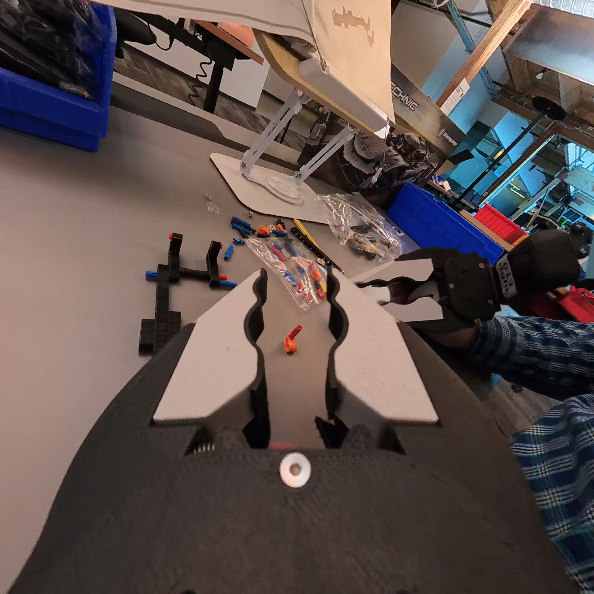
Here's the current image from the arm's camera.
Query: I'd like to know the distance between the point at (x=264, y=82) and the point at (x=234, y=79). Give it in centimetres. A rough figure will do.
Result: The distance from the point at (x=264, y=82) to the point at (x=234, y=79) is 53cm.
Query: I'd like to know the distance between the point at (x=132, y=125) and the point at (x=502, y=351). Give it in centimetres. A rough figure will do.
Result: The distance from the point at (x=132, y=125) to the point at (x=502, y=351) is 59cm.
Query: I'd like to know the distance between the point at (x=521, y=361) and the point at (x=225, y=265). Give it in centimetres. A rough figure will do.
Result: The distance from the point at (x=521, y=361) to the point at (x=225, y=265) is 38cm.
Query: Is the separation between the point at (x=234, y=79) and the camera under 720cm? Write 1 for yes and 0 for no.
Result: 1
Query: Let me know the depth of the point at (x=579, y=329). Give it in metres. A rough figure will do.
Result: The range from the camera to the point at (x=579, y=329) is 0.31m.
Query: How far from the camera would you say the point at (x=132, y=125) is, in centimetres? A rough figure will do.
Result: The point at (x=132, y=125) has a depth from the camera of 36cm.
